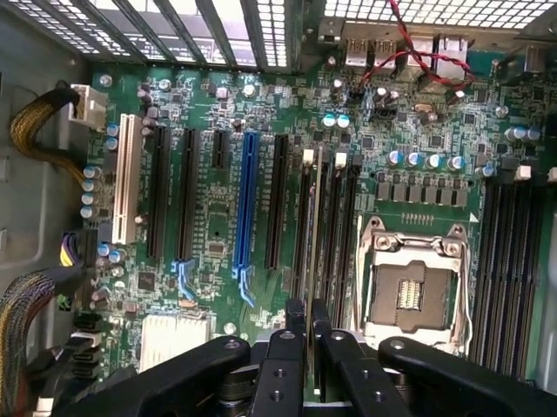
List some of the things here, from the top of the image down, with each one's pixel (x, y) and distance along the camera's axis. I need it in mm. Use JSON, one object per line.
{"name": "braided cable bundle", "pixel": [25, 125], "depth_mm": 169}
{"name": "black expansion slot", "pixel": [220, 138], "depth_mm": 228}
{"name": "white expansion slot", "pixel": [130, 139], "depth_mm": 222}
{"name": "black memory slot", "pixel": [280, 156], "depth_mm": 225}
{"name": "green motherboard", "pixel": [426, 164], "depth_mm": 229}
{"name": "black expansion slot", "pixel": [189, 171], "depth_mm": 228}
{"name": "black expansion slot", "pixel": [353, 172], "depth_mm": 221}
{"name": "black memory slot", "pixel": [158, 187], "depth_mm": 229}
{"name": "black memory slot", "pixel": [301, 236], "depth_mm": 232}
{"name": "black memory slot", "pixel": [489, 236], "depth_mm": 225}
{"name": "black expansion slot", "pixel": [329, 254], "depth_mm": 230}
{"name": "blue expansion slot", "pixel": [242, 260], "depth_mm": 229}
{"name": "black expansion slot", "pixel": [506, 282], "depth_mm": 230}

